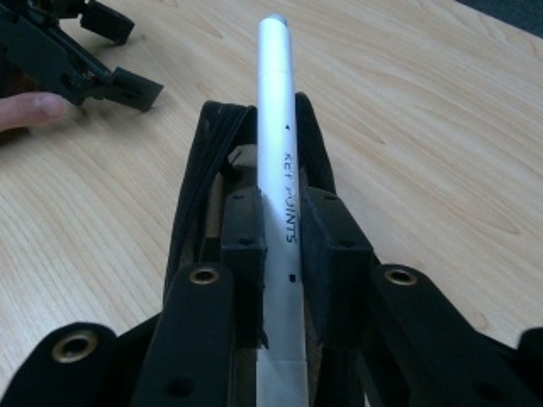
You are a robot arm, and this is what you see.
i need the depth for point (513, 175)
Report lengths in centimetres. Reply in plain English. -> In camera coordinates, point (513, 175) has a depth of 25.5 cm.
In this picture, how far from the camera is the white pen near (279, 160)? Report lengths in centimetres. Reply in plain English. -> Looking through the camera, the white pen near (279, 160) is about 11.5 cm away.
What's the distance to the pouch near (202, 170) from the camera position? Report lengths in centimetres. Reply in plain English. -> The pouch near (202, 170) appears at a camera distance of 17.0 cm.
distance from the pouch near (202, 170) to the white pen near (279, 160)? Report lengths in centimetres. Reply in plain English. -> Taking depth into account, the pouch near (202, 170) and the white pen near (279, 160) are 6.5 cm apart.
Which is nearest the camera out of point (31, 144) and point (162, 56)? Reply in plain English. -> Depth-wise, of point (31, 144) and point (162, 56), the nearer is point (31, 144).
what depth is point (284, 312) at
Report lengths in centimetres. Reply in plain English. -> The range from the camera to point (284, 312) is 9.4 cm.
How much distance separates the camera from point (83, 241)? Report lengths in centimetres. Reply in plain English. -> From the viewpoint of this photo, point (83, 241) is 22.3 cm away.
